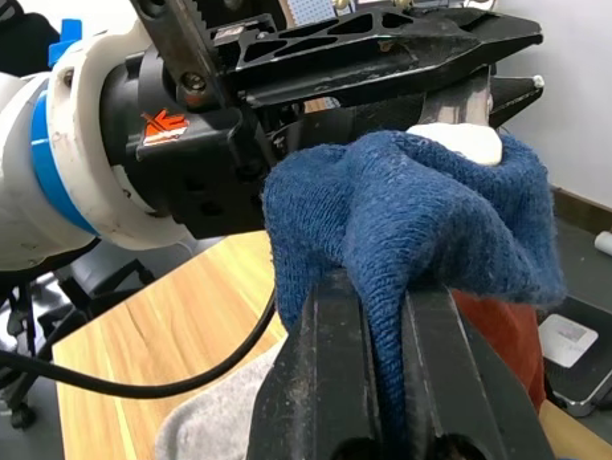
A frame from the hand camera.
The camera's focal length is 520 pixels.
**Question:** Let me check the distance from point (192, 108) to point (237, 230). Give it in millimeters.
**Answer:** 38 mm.

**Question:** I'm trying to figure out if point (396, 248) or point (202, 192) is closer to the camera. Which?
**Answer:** Point (396, 248).

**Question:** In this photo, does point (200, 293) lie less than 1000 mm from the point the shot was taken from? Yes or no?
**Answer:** Yes.

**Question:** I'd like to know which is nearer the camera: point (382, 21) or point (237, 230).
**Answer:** Point (382, 21).

